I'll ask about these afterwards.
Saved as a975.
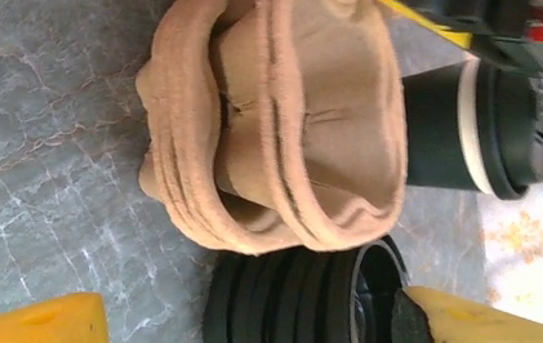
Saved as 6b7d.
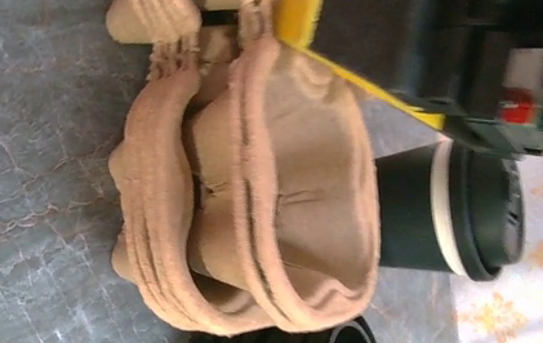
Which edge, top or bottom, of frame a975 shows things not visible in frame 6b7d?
bottom

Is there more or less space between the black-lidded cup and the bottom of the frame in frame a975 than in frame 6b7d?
more

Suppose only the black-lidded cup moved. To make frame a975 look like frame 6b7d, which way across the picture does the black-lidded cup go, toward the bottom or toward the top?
toward the bottom

